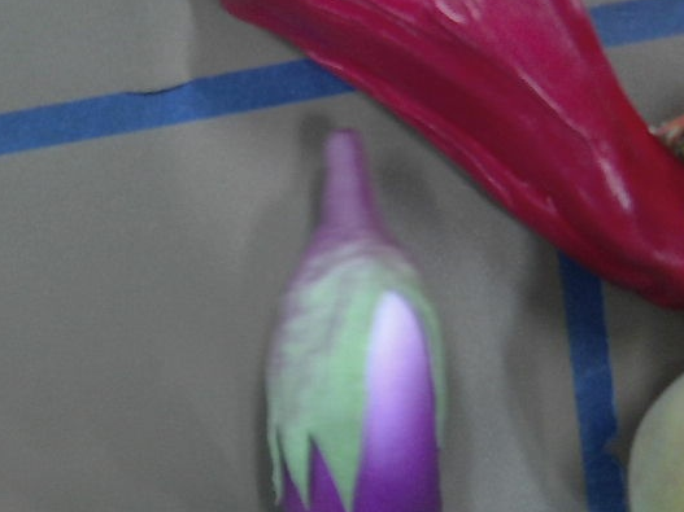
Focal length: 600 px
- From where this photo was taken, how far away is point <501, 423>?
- Close to 15.7 cm.
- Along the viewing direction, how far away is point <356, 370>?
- The camera is 10.9 cm from point <356, 370>.
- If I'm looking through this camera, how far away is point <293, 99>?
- Roughly 15.2 cm.
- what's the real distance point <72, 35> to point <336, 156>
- The distance is about 7.4 cm.
